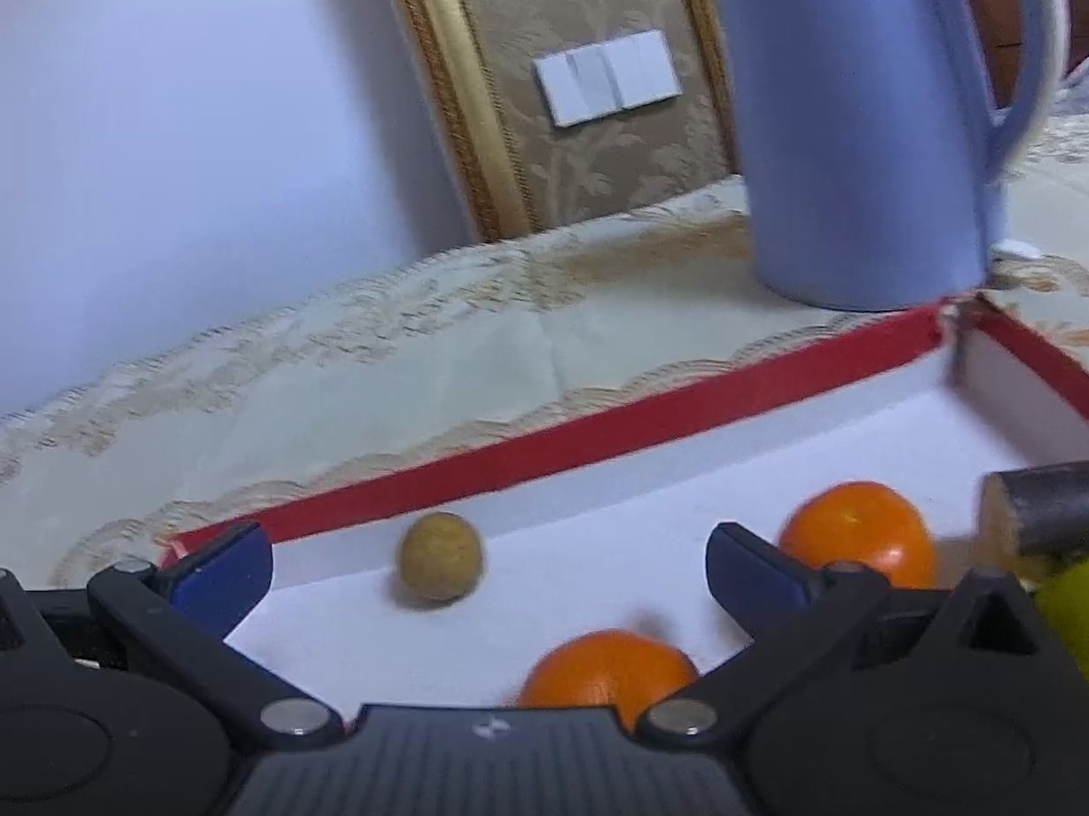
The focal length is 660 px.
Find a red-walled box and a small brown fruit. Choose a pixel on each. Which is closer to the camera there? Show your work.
Red-walled box: pixel (598, 426), depth ~ 21.9 cm
Small brown fruit: pixel (440, 558), depth ~ 19.8 cm
Compare the depths: 19.8 < 21.9
Answer: small brown fruit
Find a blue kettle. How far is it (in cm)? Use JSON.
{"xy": [855, 72], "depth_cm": 23.8}
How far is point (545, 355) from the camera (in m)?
0.351
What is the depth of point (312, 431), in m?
0.356
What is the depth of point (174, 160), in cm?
78.9
